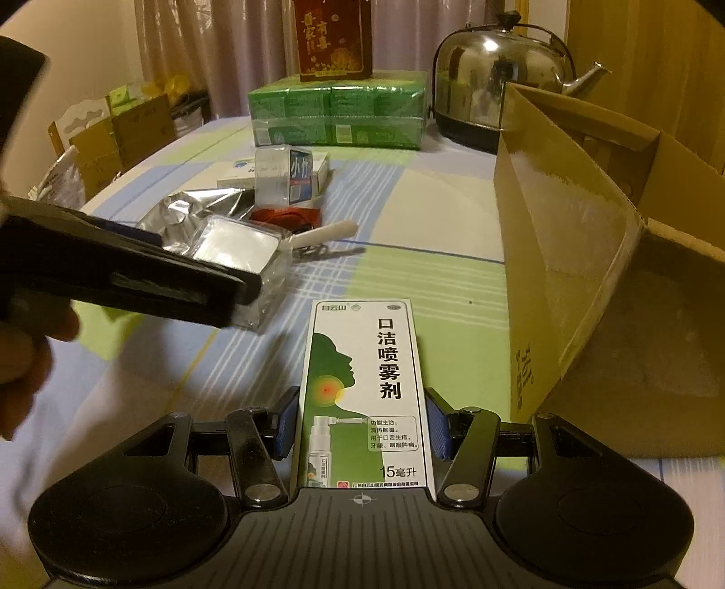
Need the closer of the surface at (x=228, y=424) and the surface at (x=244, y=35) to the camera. the surface at (x=228, y=424)
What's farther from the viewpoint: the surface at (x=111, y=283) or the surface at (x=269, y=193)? the surface at (x=269, y=193)
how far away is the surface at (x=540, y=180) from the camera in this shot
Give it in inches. about 6.2 in
